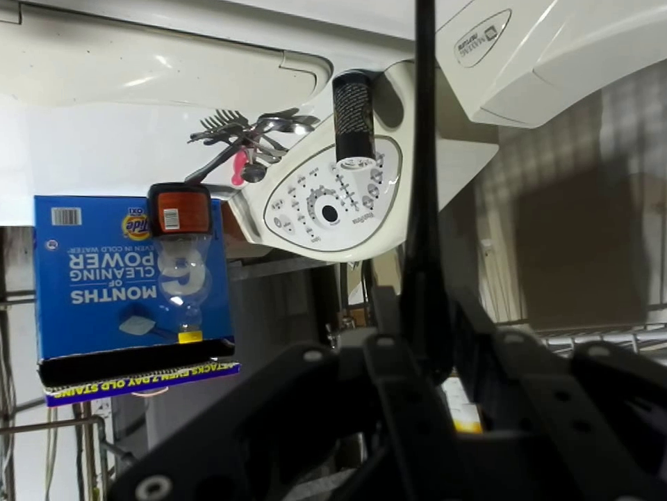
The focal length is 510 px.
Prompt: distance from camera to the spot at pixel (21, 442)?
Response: 64.2 inches.

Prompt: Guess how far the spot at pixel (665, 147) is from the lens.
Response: 25.1 inches.

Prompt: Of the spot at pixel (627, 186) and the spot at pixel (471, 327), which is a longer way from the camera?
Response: The spot at pixel (627, 186).

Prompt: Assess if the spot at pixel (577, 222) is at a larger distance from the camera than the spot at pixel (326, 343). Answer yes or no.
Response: No.

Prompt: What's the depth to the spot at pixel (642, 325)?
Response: 25.8 inches.

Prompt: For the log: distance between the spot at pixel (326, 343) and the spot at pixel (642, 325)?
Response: 31.2 inches.

